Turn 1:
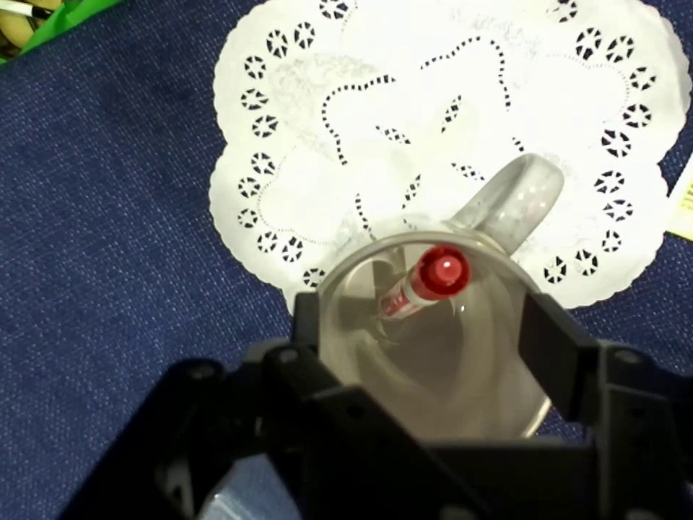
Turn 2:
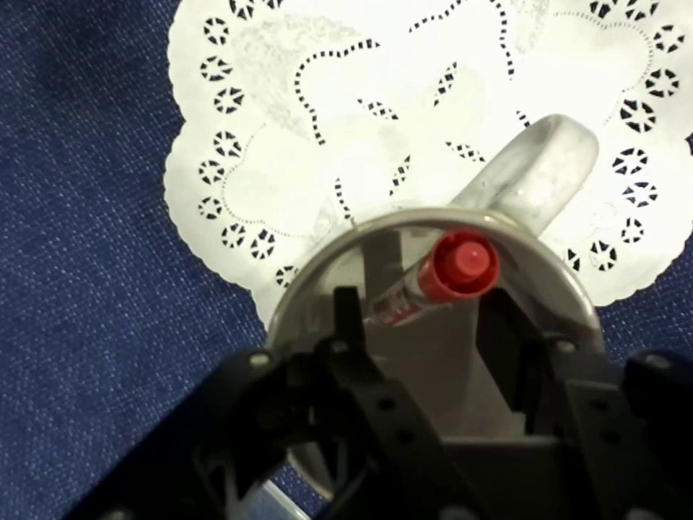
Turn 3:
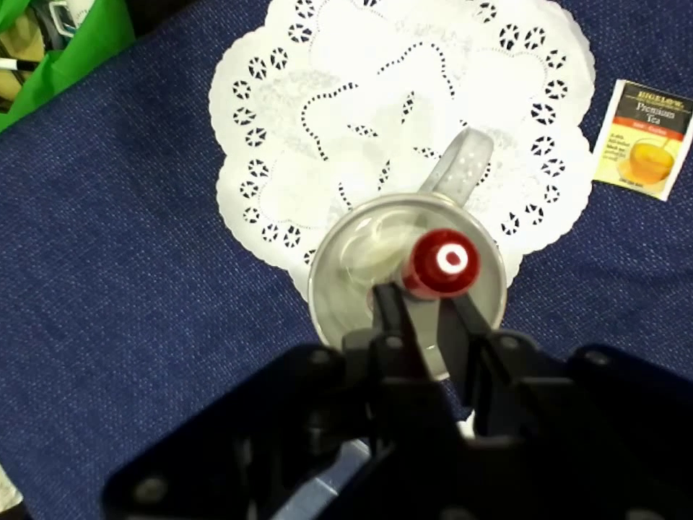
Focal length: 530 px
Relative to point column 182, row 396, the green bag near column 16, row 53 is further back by 51.7 centimeters.
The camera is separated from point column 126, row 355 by 37.3 centimeters.
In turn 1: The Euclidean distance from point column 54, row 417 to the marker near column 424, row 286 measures 26.8 centimeters.
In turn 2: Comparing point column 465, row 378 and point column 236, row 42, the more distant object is point column 236, row 42.
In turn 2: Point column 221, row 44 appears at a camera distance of 24.6 centimeters.
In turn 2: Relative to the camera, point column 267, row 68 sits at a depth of 24.8 centimeters.
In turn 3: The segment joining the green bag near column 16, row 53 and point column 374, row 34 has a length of 83.4 centimeters.
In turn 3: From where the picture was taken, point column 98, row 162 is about 35.6 centimeters away.
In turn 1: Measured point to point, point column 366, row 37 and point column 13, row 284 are 25.3 centimeters apart.
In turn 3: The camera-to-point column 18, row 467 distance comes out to 38.5 centimeters.
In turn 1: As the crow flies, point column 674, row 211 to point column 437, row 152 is 12.8 centimeters.
